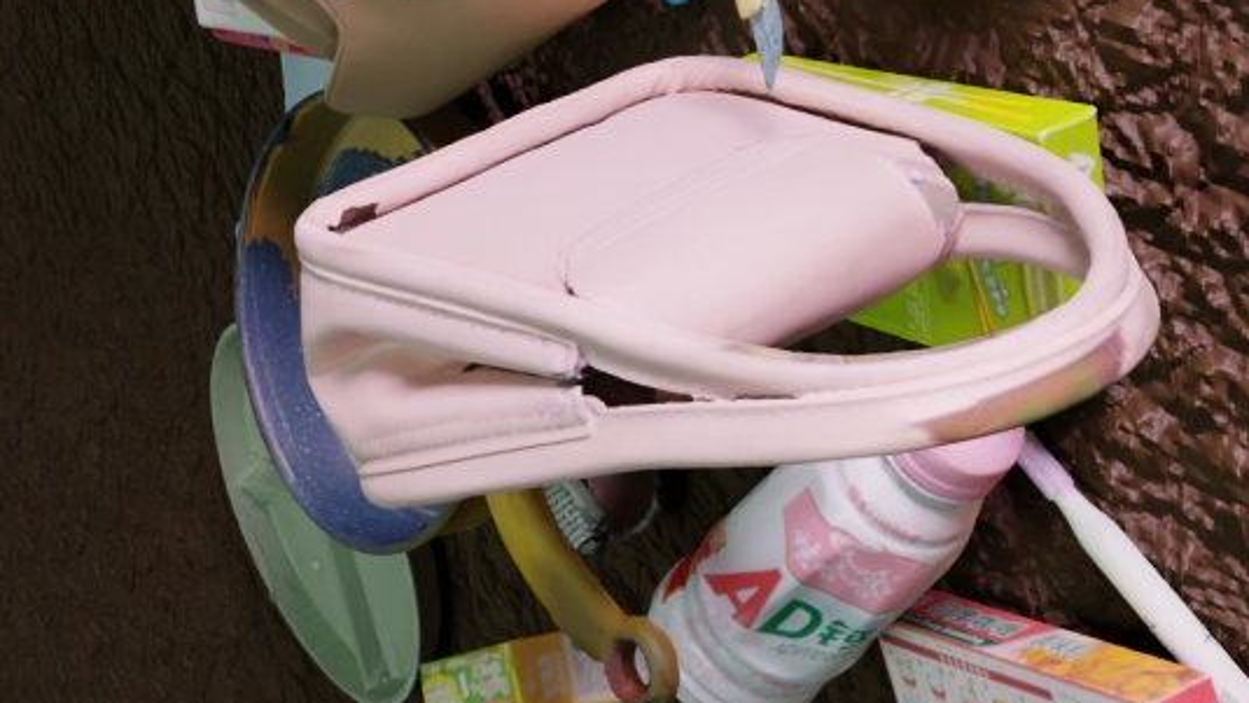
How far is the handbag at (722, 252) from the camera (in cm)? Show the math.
Endpoints: (298, 322), (1124, 224)
Real span ~ 24.3 cm
Span in pixels = sqrt((1124 - 298)**2 + (322 - 224)**2) = 832 px
Focal length ~ 2140 px
Distance from the camera = focal length * real span / span in pixels = 2140 * 24.3 / 832 = 62.5 cm
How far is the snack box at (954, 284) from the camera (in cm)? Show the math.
Endpoints: (786, 58), (1072, 293)
Real span ~ 12.3 cm
Span in pixels = sqrt((1072 - 786)**2 + (293 - 58)**2) = 370 px
Distance from the camera = focal length * real span / span in pixels = 2140 * 12.3 / 370 = 71.1 cm
